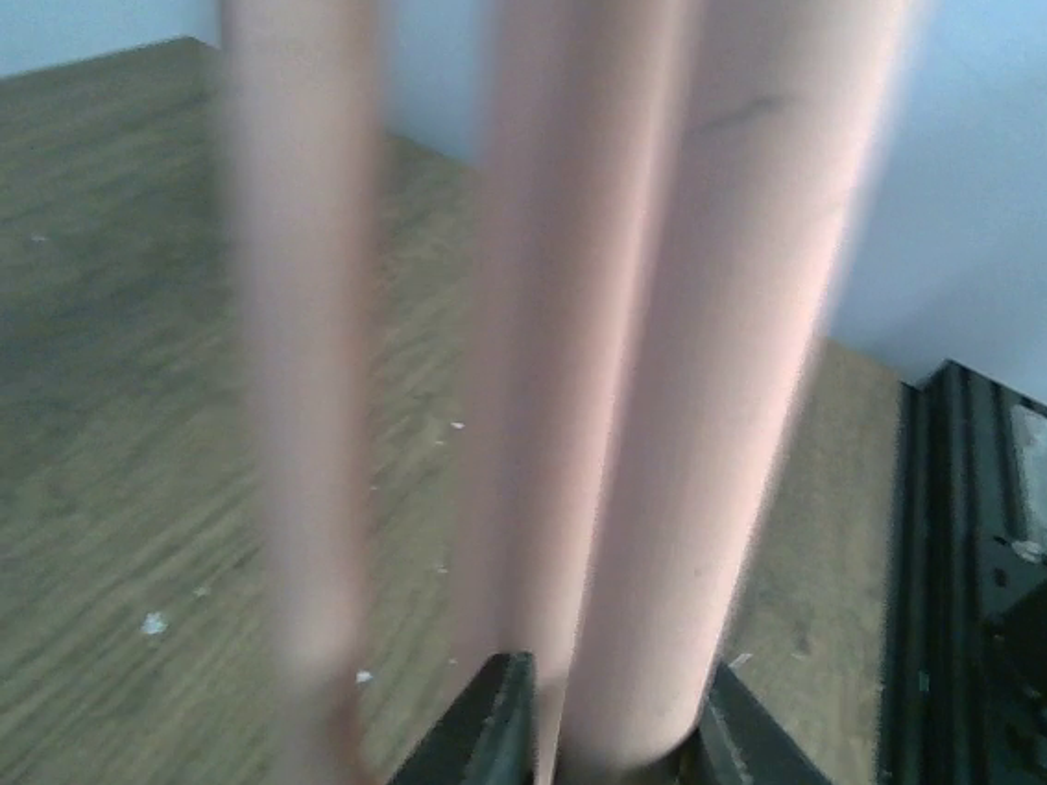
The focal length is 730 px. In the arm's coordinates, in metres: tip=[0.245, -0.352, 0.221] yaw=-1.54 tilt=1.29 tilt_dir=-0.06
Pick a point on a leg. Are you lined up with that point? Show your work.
Leg: pixel (798, 56)
Going straight down, the gripper lands at: (602, 694)
Error right in the image ≈ -0.008 m, ignoring height (the point only appears right of the landing spot because of the viewpoint)
Error up in the image ≈ 0.008 m
Image right, in the arm's axes = (cos(yaw), sin(yaw)) = (cos(-1.54), sin(-1.54)) = (0.031, -1.000)
Image up, in the arm's axes = (-sin(yaw), cos(yaw)) = (1.000, 0.031)
Move = error right * image right + error up * image up = -0.008 * (0.031, -1.000) + 0.008 * (1.000, 0.031) = (0.008, 0.008) m
New position = tip + move = (0.245, -0.352) + (0.008, 0.008) = (0.253, -0.344) m
Distance to move = sqrt(0.008^2 + 0.008^2) = 0.011 m
Lined up (within 0.02 m)? 0.011 < 0.02, so yes
